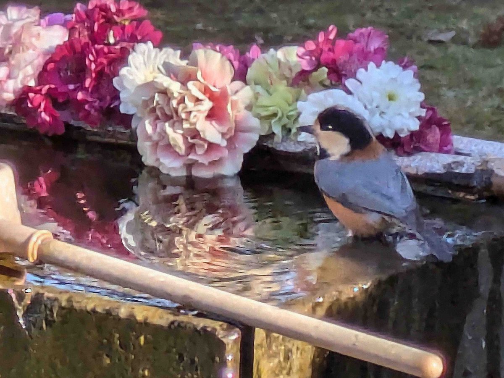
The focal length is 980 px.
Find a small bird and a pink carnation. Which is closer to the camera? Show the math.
Small bird: pixel (369, 185), depth ≈ 56.4 cm
Pink carnation: pixel (198, 119), depth ≈ 65.9 cm
Depths: 56.4 < 65.9
Closer to the camera: small bird
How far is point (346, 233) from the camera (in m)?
0.574
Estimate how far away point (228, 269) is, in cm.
51.5
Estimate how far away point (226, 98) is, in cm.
66.5
